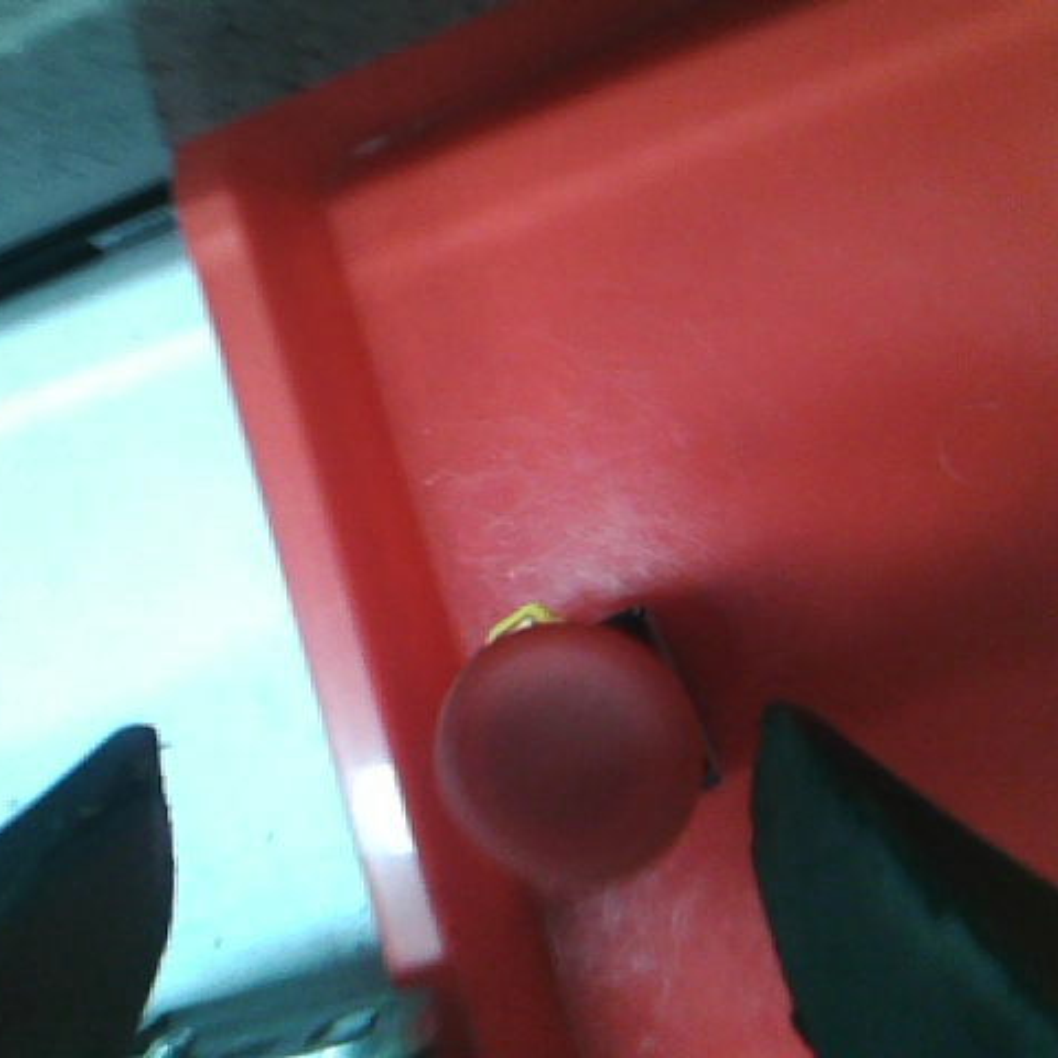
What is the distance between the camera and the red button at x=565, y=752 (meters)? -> Depth: 0.151 m.
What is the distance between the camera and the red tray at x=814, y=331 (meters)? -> Depth: 0.223 m.
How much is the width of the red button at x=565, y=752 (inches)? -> It's about 1.5 in across.
